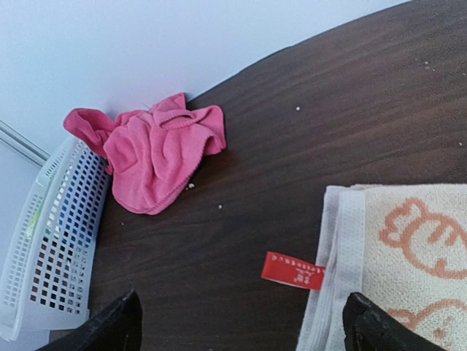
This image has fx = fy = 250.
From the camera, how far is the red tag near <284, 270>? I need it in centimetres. Approx. 12.8 centimetres
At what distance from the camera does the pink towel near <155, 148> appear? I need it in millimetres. Approx. 293 millimetres
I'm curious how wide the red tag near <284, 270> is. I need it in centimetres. Approx. 1.5 centimetres
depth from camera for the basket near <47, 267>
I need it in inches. Approx. 8.6 inches
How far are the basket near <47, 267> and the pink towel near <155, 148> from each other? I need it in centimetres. Approx. 20.2 centimetres
